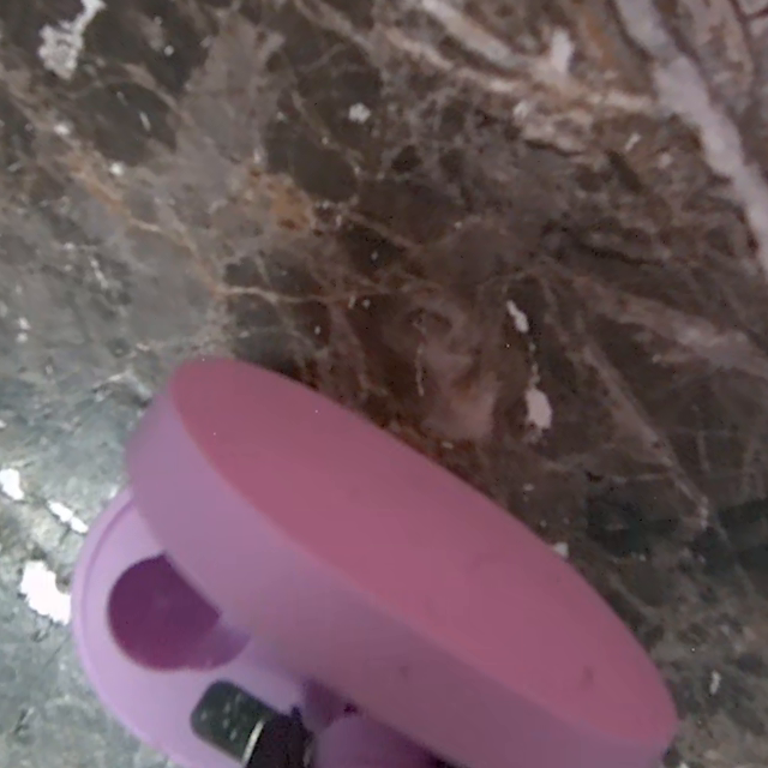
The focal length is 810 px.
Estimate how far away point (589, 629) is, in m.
0.078
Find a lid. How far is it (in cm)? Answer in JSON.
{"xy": [349, 553], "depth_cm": 6.5}
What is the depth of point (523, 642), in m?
0.070
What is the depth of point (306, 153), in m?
0.110
